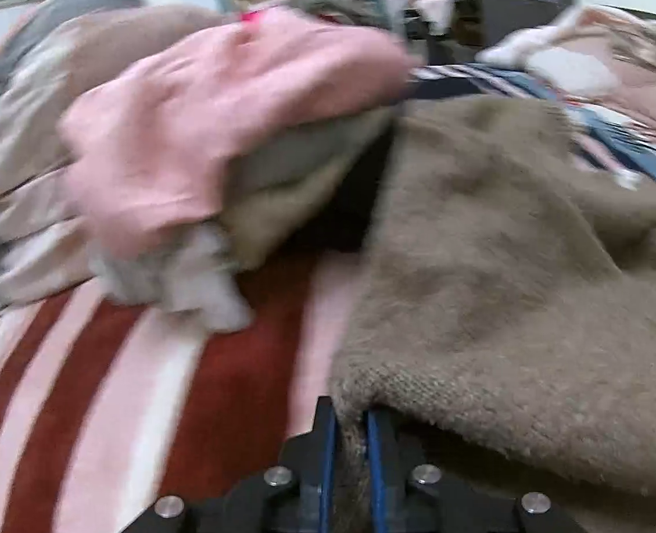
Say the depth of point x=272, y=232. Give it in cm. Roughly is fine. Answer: I'd say 25 centimetres.
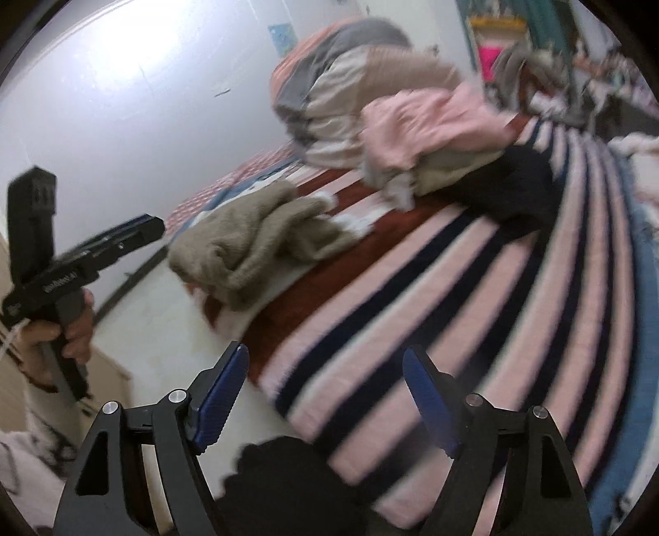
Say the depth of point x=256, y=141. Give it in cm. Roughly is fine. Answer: I'd say 196 centimetres.
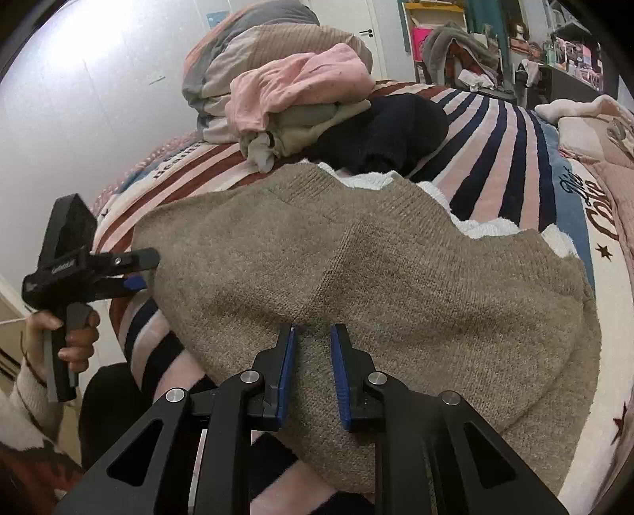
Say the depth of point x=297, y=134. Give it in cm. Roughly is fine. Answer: I'd say 37 centimetres.
